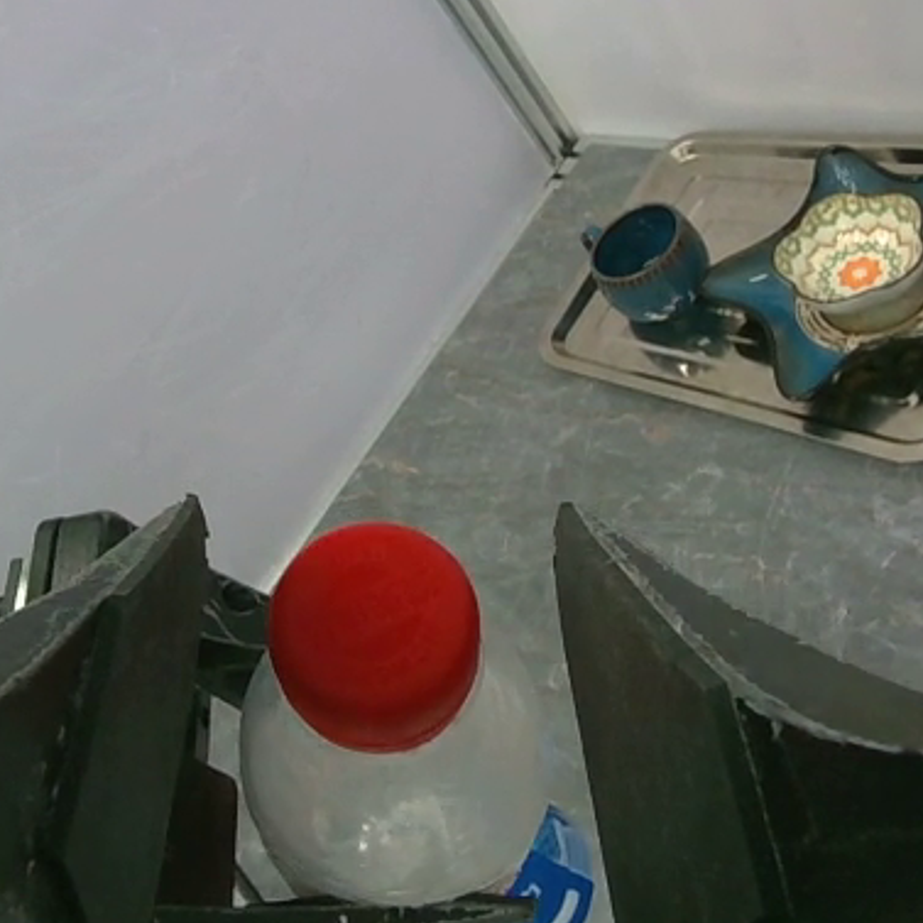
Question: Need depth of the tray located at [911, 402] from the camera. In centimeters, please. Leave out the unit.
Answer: 60.2

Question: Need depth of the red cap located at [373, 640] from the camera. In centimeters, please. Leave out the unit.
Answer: 13.7

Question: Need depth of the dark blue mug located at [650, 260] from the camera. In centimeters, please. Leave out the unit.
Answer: 76.1

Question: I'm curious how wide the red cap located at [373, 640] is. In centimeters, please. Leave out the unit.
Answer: 3.0

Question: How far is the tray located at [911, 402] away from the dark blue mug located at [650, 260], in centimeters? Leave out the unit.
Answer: 23.0

